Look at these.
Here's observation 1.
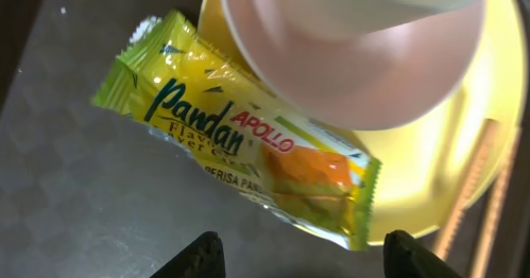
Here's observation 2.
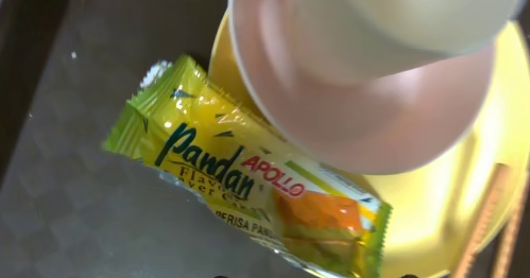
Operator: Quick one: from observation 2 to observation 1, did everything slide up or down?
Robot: up
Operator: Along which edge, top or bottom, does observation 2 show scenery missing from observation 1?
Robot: top
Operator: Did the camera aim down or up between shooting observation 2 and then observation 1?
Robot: down
